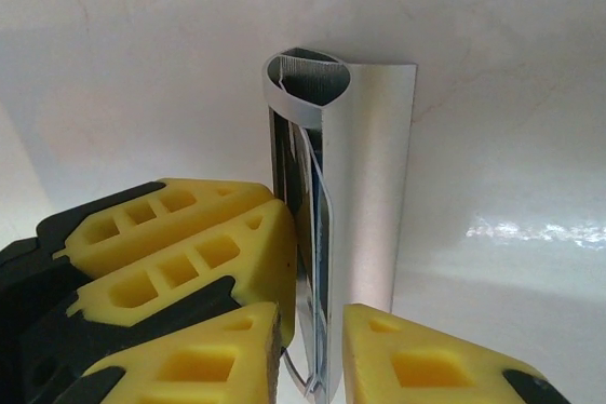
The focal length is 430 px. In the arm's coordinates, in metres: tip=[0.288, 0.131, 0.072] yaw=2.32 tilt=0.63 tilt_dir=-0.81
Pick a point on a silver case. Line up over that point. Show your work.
Silver case: pixel (372, 180)
Going straight down, the gripper lands at: (422, 205)
Gap right in the picture ≈ -0.012 m
Gap up in the picture ≈ 0.011 m
Picture right, in the arm's axes = (cos(yaw), sin(yaw)) = (cos(2.32), sin(2.32)) = (-0.681, 0.732)
Picture up, in the arm's axes = (-sin(yaw), cos(yaw)) = (-0.732, -0.681)
Move = gap right × picture right + gap up × picture up = -0.012 × (-0.681, 0.732) + 0.011 × (-0.732, -0.681) = (0.000, -0.016) m
New position = tip + move = (0.288, 0.131) + (0.000, -0.016) = (0.288, 0.115) m
Distance to move = √(0.000² + (-0.016)²) = 0.016 m
Lined up to begin with (within 0.02 m)? 0.016 < 0.02, so yes
